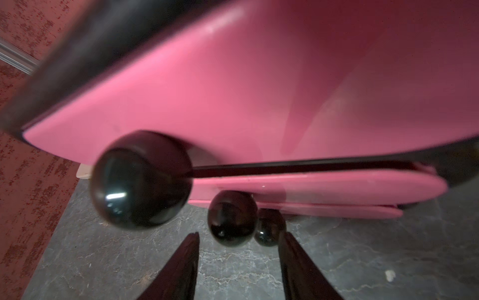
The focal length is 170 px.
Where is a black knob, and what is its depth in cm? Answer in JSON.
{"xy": [232, 211], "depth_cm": 9.1}
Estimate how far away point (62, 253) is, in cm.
36.2
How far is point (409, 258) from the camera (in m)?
0.122
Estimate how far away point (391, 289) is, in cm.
12.1
